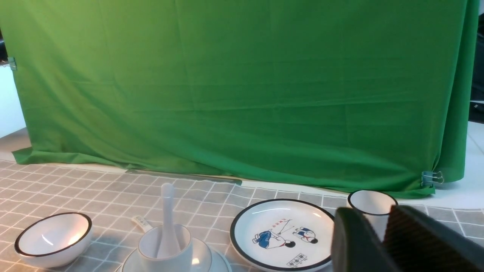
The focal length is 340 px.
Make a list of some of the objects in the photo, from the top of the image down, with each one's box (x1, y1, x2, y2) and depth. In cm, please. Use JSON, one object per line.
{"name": "green cloth", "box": [0, 0, 479, 198], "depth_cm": 66.7}
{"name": "black binder clip", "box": [421, 171, 444, 187], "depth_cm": 68.2}
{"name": "white pestle", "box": [157, 183, 180, 258], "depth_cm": 49.0}
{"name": "white cup", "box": [347, 190, 398, 241], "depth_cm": 57.2}
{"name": "white plate", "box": [230, 199, 334, 271], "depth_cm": 60.1}
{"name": "white bowl", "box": [14, 212, 93, 268], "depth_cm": 57.4}

